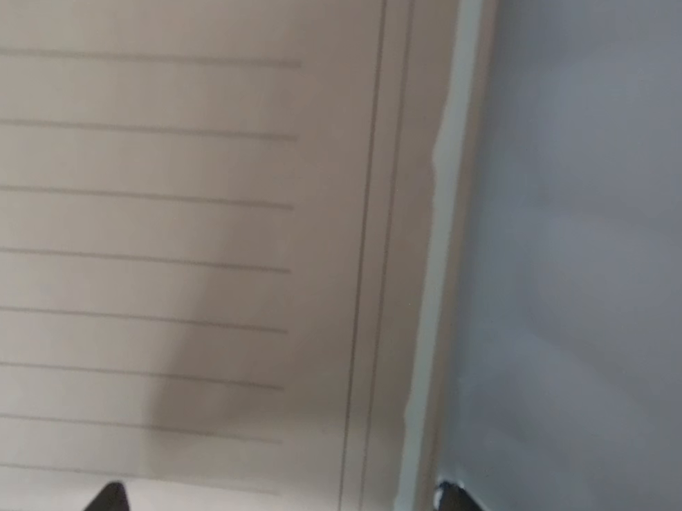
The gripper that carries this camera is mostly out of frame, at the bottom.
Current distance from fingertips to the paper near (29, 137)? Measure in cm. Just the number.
8.3

